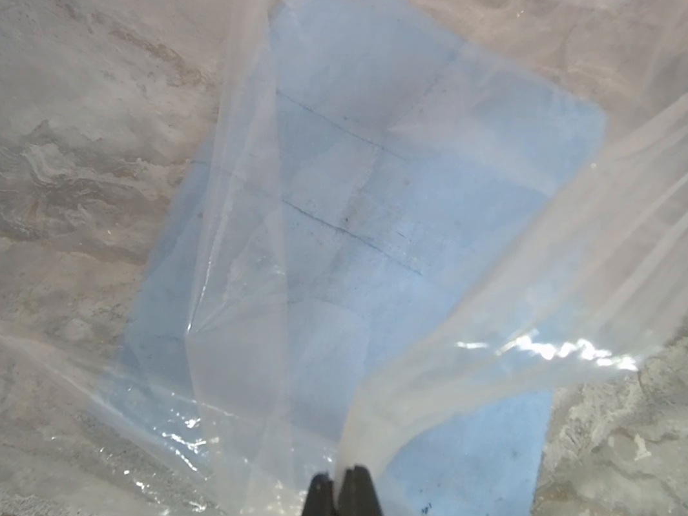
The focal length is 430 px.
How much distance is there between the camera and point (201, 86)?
26.5 centimetres

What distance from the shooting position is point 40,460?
0.20 m

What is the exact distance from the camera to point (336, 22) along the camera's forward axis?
29.2cm

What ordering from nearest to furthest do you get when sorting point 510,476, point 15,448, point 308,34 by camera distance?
1. point 15,448
2. point 510,476
3. point 308,34

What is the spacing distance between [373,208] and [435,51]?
0.12 meters

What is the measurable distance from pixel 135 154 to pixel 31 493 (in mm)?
164

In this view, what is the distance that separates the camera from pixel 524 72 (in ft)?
1.01

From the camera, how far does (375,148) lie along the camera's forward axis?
0.27m

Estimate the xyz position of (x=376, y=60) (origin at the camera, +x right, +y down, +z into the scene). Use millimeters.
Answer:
(22, -124, 287)

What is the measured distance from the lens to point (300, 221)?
24.6cm

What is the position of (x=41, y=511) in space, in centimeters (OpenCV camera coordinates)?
(-13.6, 10.7, 19.7)

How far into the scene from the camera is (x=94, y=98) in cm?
25.1

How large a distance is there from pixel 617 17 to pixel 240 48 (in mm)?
300

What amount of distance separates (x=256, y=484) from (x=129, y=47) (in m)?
0.25

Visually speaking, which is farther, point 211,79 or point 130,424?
point 211,79

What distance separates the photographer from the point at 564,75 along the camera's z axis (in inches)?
12.52

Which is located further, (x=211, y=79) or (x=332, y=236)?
(x=211, y=79)
